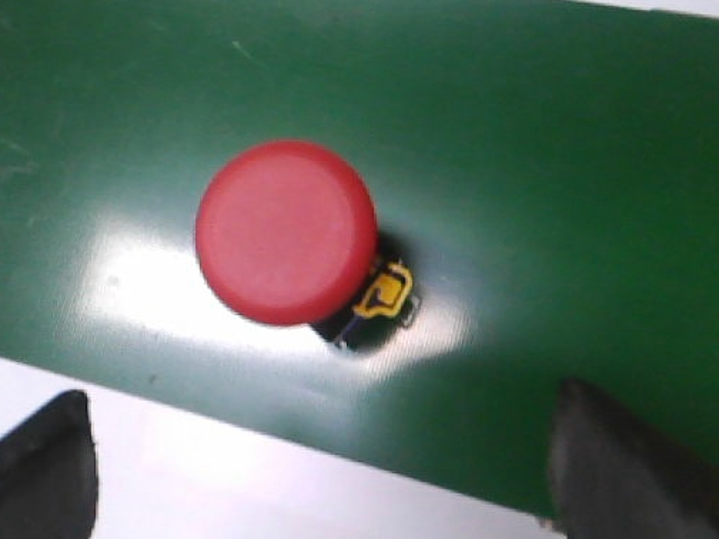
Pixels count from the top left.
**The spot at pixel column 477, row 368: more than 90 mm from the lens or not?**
Yes.

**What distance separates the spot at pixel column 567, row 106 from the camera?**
Around 215 mm.

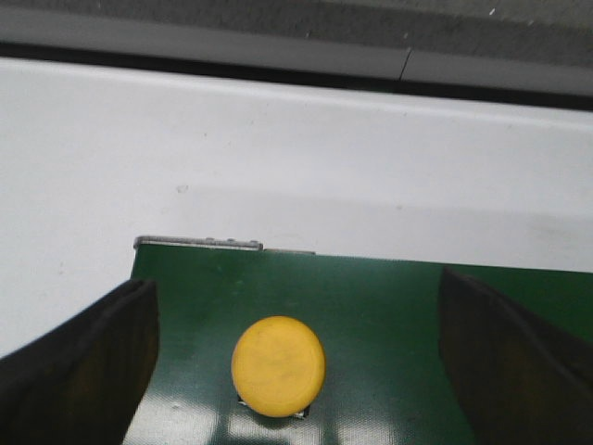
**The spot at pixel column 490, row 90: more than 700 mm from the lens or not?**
No.

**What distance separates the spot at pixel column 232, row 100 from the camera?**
Around 416 mm.

